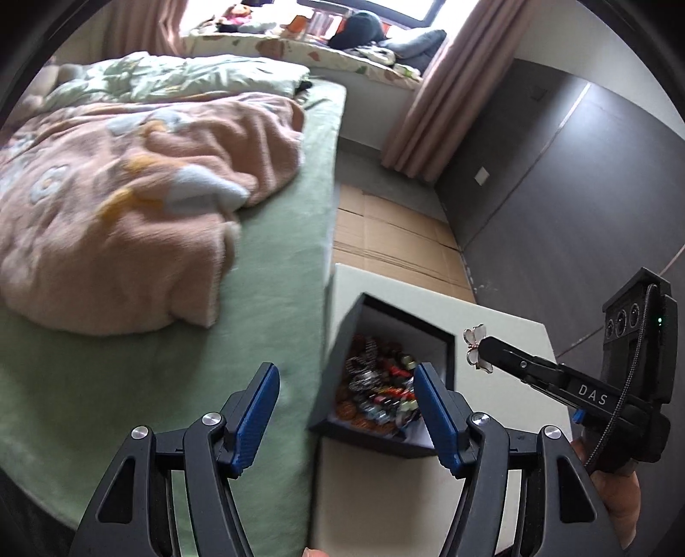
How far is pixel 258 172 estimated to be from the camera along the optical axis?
31.5cm

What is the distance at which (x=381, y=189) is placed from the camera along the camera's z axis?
1.38 m

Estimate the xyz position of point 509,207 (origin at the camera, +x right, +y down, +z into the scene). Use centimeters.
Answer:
(74.1, -40.6, 96.6)

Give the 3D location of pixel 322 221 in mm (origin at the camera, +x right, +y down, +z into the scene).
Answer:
(-32, -109, 363)

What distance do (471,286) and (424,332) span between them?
106.0 cm

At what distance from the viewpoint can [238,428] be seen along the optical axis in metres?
0.07

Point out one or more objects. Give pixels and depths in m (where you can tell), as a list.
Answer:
- pale green quilt [171, 79]
- rumpled pink blanket [128, 214]: 0.144 m
- bed [274, 274]: 0.275 m
- black box [428, 325]: 0.234 m

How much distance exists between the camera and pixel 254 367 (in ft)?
0.70

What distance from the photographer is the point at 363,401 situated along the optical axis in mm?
204

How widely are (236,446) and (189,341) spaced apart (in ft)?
0.57

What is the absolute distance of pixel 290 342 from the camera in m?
0.24

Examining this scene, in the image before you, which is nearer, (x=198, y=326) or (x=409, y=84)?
(x=198, y=326)

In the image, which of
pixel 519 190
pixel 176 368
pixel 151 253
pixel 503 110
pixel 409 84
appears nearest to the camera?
pixel 151 253

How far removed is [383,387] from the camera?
0.21 metres

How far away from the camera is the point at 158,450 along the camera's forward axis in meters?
0.05

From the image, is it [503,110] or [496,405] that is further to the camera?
[503,110]

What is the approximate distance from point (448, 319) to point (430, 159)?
151.6cm

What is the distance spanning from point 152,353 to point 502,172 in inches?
56.45
